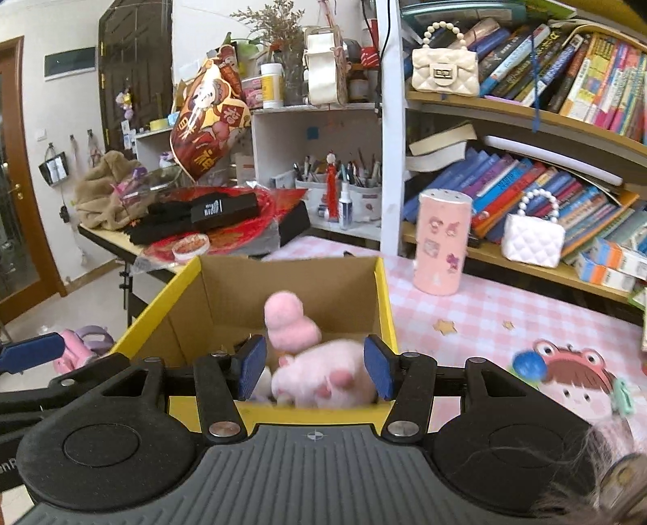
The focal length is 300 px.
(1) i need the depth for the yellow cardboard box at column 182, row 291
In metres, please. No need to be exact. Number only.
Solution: 0.33
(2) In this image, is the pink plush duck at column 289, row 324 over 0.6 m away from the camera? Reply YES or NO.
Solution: NO
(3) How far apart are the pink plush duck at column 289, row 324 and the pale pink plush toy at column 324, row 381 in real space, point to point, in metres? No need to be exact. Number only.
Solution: 0.10
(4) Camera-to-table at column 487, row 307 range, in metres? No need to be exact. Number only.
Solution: 0.45
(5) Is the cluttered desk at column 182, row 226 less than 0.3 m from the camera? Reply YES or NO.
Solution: NO
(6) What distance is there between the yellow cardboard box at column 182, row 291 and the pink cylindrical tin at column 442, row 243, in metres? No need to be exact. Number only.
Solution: 0.37
